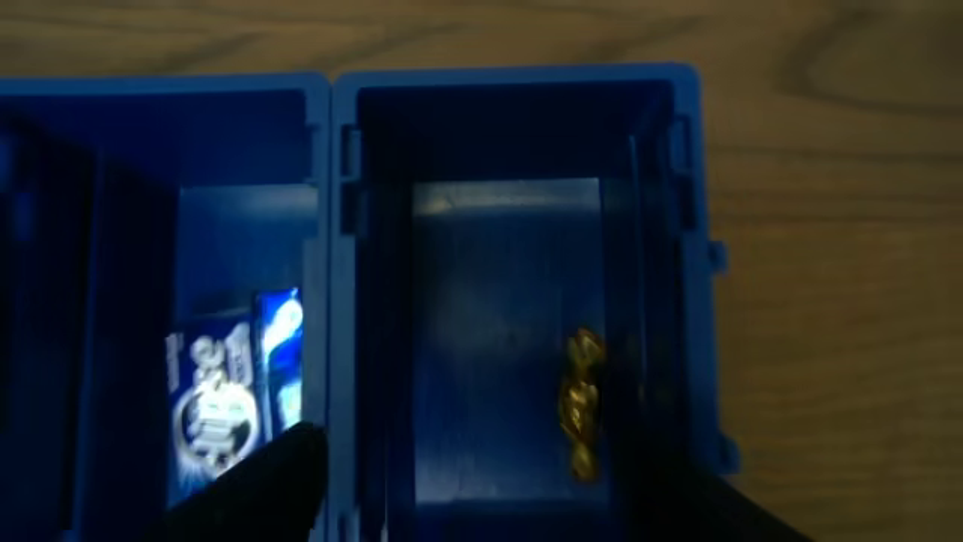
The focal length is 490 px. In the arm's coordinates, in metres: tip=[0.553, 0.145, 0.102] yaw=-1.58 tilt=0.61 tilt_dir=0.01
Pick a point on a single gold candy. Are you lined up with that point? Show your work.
Single gold candy: at (580, 405)
Spot straight below the gripper: (484, 377)
Gap right in the picture ≈ 0.037 m
Gap up in the picture ≈ -0.008 m
Picture right, in the arm's axes = (cos(yaw), sin(yaw)) = (cos(-1.58), sin(-1.58)) = (-0.009, -1.000)
Picture up, in the arm's axes = (-sin(yaw), cos(yaw)) = (1.000, -0.009)
Move = gap right · picture right + gap up · picture up = 0.037 · (-0.009, -1.000) + (-0.008) · (1.000, -0.009) = (-0.008, -0.037) m
Target = tip + move = (0.553, 0.145) + (-0.008, -0.037) = (0.545, 0.108) m
Distance to move = √((-0.008)² + (-0.037)²) = 0.038 m
Lined up (within 0.02 m)? 0.038 ≥ 0.02, so no
